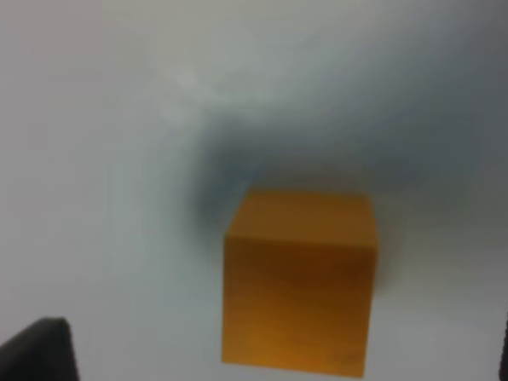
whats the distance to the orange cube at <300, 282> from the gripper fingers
I estimate 21 mm.
